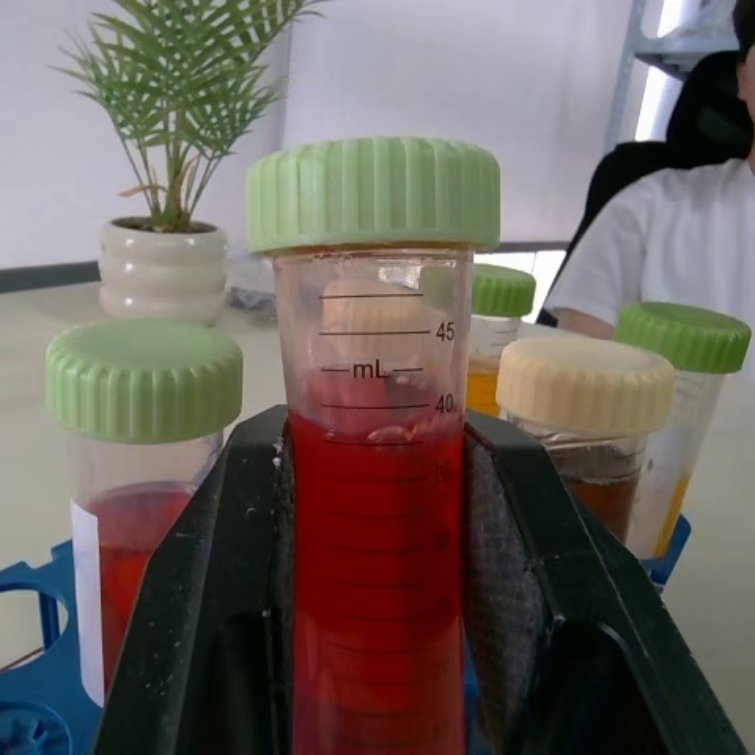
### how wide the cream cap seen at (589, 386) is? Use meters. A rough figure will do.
0.04 meters

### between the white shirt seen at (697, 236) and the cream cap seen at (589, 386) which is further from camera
The white shirt

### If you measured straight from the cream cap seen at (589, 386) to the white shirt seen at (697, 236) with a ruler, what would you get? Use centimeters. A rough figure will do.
86 centimeters

